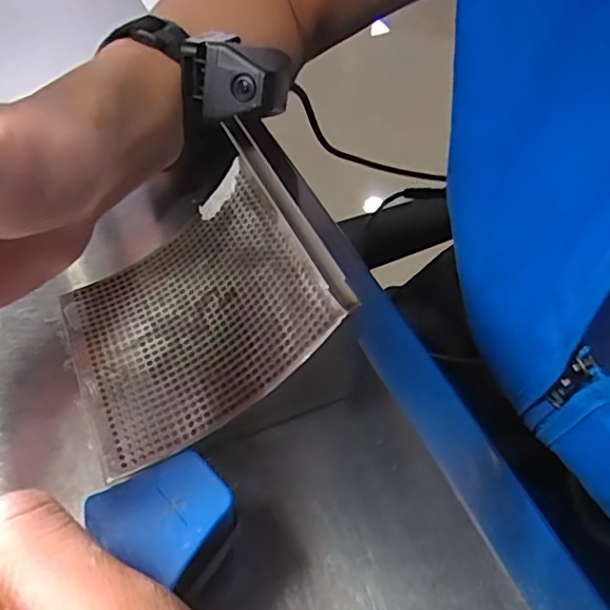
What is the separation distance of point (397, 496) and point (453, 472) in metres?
0.065

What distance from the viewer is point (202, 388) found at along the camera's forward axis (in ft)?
0.775

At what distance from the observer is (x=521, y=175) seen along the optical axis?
282mm

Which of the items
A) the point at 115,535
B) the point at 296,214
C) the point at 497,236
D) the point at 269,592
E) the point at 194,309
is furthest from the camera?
the point at 497,236

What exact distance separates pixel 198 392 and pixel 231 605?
76 millimetres

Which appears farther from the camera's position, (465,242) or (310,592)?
(465,242)

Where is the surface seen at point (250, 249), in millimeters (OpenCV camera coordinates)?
(-22, -23, 251)

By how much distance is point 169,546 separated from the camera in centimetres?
17.3

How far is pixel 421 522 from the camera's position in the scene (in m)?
0.222

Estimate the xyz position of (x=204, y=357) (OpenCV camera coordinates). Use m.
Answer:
(-0.040, 0.021, 0.244)

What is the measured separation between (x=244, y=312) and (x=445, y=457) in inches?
4.66

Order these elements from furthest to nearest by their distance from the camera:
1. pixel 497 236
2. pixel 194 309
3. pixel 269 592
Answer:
pixel 497 236 → pixel 194 309 → pixel 269 592

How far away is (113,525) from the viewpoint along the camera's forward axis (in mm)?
176

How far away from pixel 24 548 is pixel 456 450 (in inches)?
7.83

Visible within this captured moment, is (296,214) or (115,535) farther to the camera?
(296,214)

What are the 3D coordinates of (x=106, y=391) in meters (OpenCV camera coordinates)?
(-0.079, 0.034, 0.244)

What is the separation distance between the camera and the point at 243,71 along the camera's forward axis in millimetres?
259

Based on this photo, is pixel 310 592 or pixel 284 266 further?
pixel 284 266

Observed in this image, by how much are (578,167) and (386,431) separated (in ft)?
0.436

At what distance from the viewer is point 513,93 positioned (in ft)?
0.908

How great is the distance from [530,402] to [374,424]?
93 mm

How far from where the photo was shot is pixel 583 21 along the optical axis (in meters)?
0.242

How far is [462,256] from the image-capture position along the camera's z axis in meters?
0.335
